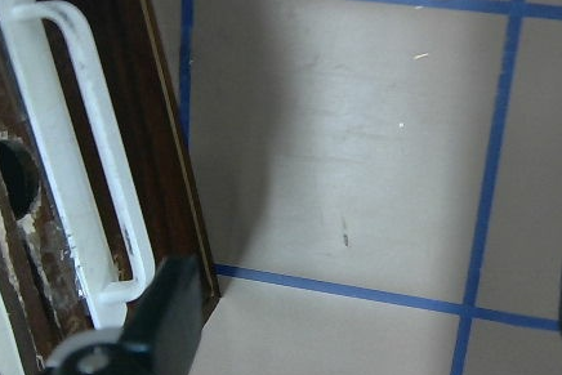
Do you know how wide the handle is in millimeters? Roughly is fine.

Looks like 39 mm.

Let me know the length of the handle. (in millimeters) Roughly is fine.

It's about 160 mm long.

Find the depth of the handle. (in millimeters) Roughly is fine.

Roughly 290 mm.

